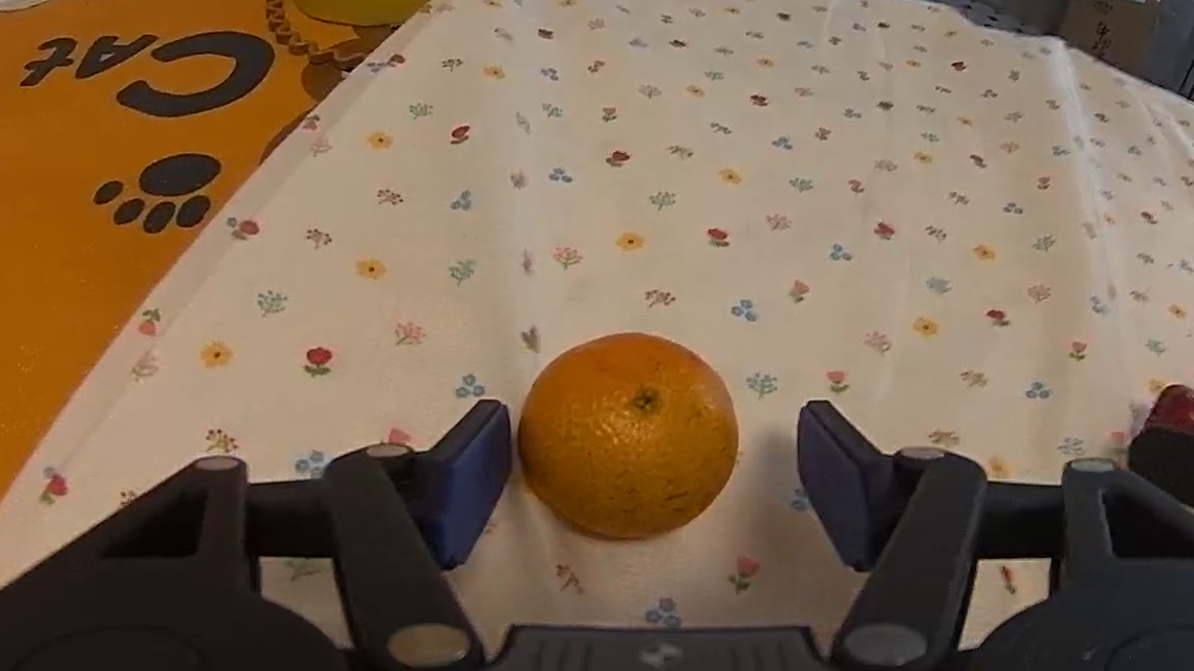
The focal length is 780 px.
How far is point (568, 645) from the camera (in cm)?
5.9
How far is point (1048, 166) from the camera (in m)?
0.280
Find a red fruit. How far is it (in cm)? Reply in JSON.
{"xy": [1180, 409], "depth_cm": 17.7}
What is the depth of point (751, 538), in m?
0.157
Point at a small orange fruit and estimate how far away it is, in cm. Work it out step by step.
Position in the image: (627, 423)
Opposite edges: (517, 435), (736, 435)
Apparent size = 736 - 517 = 219 px
Physical size ≈ 4.2 cm
Distance from the camera = focal length · physical size / apparent size = 780 · 4.2 / 219 = 15.0 cm
